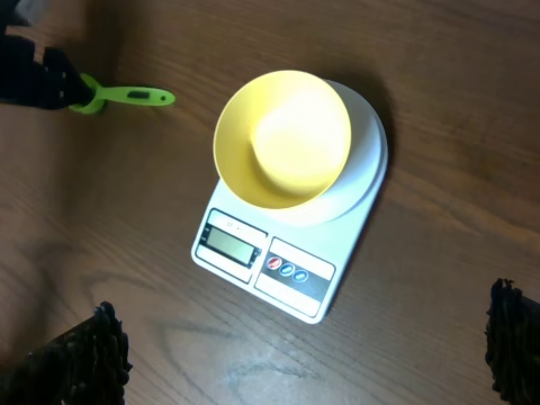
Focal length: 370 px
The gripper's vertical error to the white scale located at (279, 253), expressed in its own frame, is 4.8 inches down.
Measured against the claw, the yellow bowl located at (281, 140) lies left.
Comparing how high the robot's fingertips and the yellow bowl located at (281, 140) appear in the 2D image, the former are lower.
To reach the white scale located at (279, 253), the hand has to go left.
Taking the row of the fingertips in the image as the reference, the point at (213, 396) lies below it.
